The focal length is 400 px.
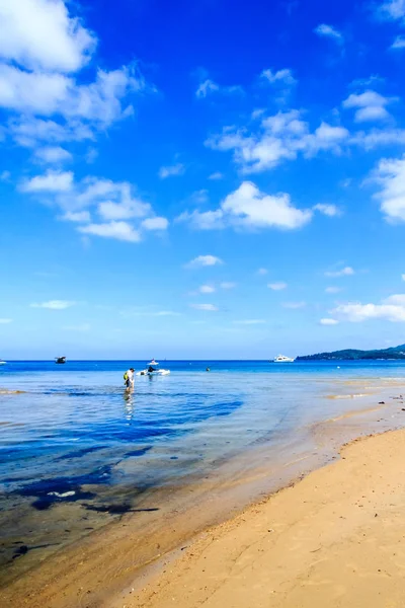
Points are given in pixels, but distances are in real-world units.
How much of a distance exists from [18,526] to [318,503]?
6999mm

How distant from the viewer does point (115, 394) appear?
43.1 meters

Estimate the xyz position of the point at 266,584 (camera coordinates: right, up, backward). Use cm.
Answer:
(100, -434, -625)

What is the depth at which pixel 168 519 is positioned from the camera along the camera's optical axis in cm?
943

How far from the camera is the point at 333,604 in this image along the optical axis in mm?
5668

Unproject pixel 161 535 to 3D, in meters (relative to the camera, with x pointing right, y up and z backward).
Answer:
(-0.87, -4.90, -8.54)

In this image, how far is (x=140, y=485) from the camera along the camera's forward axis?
1193cm

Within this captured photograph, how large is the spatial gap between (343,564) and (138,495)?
6.10 m

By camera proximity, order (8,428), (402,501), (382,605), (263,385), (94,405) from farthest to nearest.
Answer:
(263,385) → (94,405) → (8,428) → (402,501) → (382,605)

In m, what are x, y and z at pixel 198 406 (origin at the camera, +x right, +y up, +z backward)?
(-0.28, -8.26, -32.44)

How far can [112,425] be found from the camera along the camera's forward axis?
2298 cm

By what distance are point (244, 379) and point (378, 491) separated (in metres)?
66.4

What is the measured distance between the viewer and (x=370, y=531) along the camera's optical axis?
26.3 ft

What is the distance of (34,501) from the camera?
10516 millimetres

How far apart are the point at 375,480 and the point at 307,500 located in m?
2.72

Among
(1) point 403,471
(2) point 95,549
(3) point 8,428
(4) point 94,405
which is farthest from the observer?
(4) point 94,405

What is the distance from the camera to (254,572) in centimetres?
666

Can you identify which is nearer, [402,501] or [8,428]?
[402,501]

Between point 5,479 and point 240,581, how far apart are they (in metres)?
8.94

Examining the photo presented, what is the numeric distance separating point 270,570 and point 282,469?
7.07m

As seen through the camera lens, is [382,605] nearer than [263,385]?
Yes

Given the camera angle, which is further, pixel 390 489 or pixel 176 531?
pixel 390 489

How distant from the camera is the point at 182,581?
6531 millimetres
